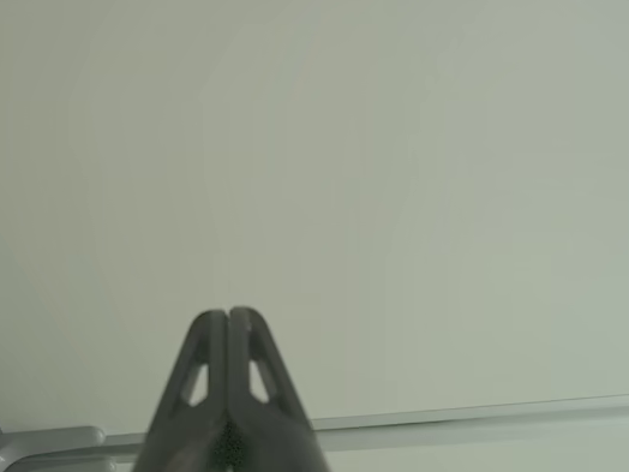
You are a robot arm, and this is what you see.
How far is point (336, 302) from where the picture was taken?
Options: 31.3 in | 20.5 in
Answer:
31.3 in
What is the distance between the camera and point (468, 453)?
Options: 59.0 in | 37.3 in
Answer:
37.3 in
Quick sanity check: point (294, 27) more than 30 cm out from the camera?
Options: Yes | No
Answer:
Yes
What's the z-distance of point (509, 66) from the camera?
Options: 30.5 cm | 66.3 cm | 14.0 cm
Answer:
66.3 cm
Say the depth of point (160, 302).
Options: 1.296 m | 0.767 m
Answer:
0.767 m
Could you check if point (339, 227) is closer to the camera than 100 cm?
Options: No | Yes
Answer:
Yes
